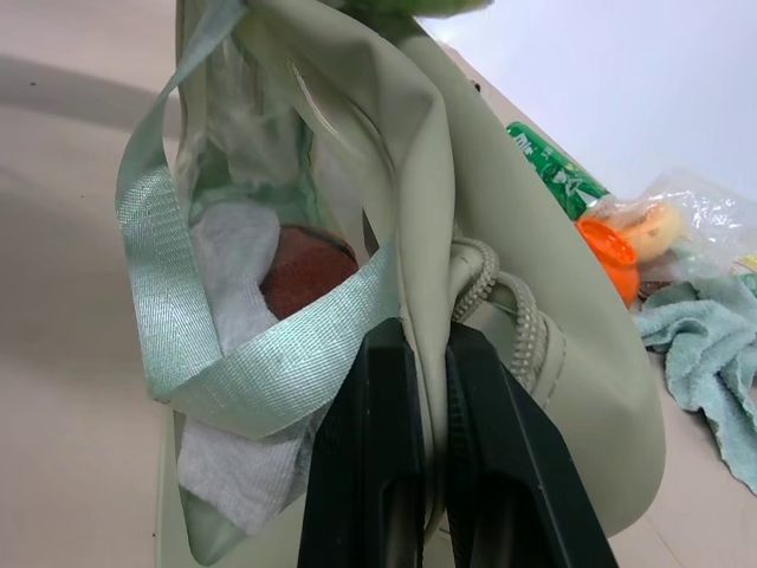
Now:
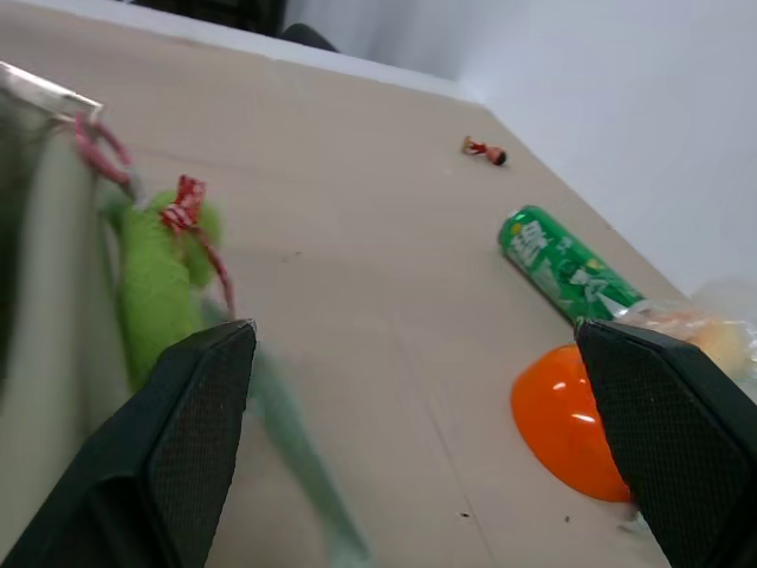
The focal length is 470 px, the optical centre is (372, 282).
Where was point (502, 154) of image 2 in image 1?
[476, 87]
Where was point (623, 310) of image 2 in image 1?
[595, 201]
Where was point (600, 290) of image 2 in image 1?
[576, 186]
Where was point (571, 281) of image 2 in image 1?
[554, 180]
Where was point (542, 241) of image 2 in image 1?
[529, 150]
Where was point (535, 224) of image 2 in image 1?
[522, 136]
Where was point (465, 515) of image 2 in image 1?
hidden
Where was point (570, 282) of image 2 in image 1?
[553, 181]
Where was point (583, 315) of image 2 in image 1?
[562, 206]
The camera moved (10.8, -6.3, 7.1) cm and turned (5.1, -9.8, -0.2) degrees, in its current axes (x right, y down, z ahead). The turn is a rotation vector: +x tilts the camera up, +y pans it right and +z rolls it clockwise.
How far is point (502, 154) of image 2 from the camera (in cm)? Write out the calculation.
Same point in image 1: (476, 87)
Lens distortion: small
Corrected for the turn = (476, 87) rotated by (-5.1, 9.8, 0.2) degrees = (560, 126)
Disparity in x = 560 − 502 = 58 px
Pixels from centre = 560 − 372 = 188 px
Depth = (focal length × move right − pixels from centre × move ahead) ÷ disparity = (470 × 10.8 − 188 × 7.1) ÷ 58 = (5076 − 1334.8) ÷ 58 = 3741.2 ÷ 58 = 64.5 cm
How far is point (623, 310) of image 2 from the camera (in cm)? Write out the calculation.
Same point in image 1: (595, 201)
Lens distortion: small
Corrected for the turn = (595, 201) rotated by (-5.1, 9.8, 0.2) degrees = (700, 238)
Disparity in x = 700 − 623 = 77 px
Pixels from centre = 700 − 372 = 328 px
Depth = (focal length × move right − pixels from centre × move ahead) ÷ disparity = (470 × 10.8 − 328 × 7.1) ÷ 77 = (5076 − 2328.8) ÷ 77 = 2747.2 ÷ 77 = 35.7 cm
